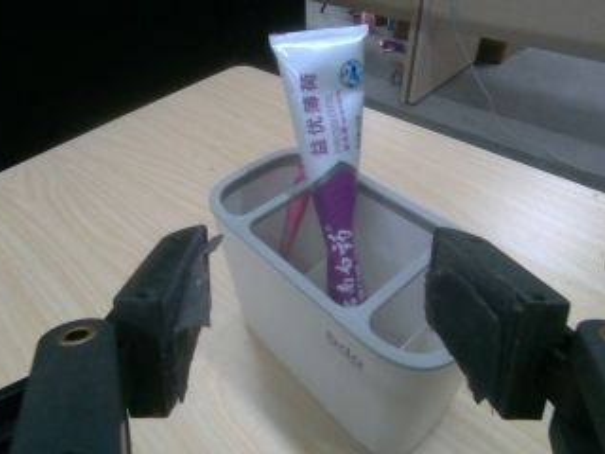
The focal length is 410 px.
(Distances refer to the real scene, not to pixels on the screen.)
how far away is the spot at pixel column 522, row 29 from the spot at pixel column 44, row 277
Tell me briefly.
Around 61.9 inches.
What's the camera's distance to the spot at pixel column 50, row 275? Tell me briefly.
Estimated at 13.1 inches.
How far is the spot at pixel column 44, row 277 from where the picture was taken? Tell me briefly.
Somewhere near 13.0 inches.
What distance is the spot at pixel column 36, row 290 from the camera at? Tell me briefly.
12.6 inches from the camera.
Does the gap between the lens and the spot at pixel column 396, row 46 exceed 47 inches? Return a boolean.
true
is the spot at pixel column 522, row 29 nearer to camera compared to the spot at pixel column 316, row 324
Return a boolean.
false
